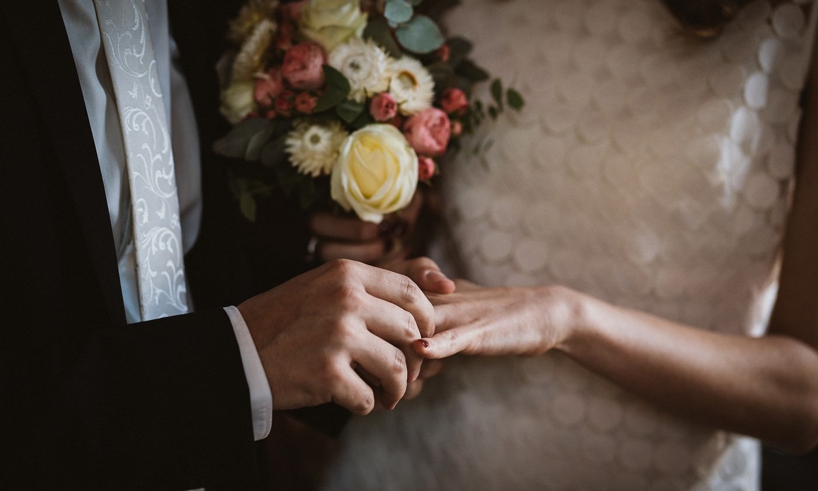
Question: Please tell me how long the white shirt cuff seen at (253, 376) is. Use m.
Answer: 0.084 m.

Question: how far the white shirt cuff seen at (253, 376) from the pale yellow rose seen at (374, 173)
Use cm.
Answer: 18.2 cm.

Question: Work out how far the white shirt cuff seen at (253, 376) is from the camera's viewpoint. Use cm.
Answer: 37.8 cm.

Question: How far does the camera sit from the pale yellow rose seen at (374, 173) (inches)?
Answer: 18.6 in.

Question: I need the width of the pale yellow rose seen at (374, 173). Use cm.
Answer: 6.6 cm.

